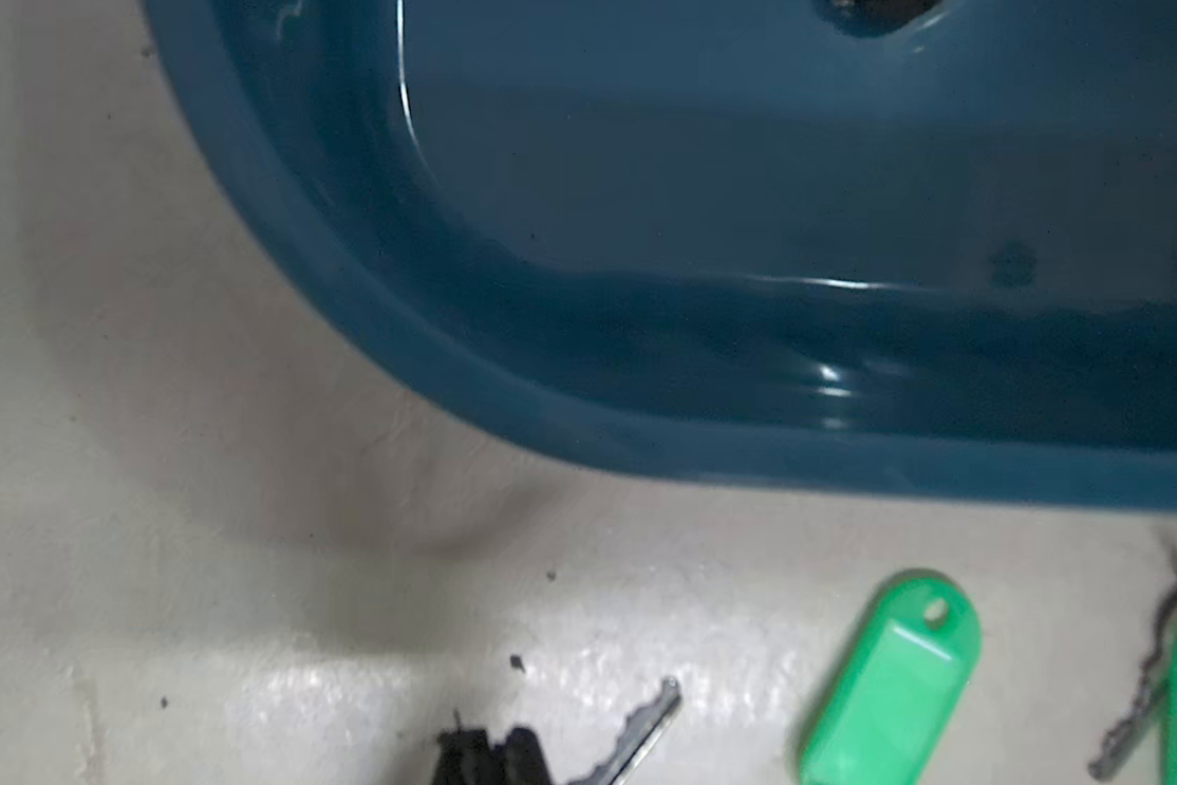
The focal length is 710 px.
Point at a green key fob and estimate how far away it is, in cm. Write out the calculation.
Location: (913, 656)
Edge pixels: (839, 678), (942, 729)
Size in the image = √((942 - 839)² + (729 - 678)²) = 115 px
Physical size ≈ 2.2 cm
Distance from the camera = focal length · physical size / size in the image = 710 · 2.2 / 115 = 13.6 cm
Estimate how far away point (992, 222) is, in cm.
12.5
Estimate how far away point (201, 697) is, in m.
0.128
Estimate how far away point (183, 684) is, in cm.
12.8
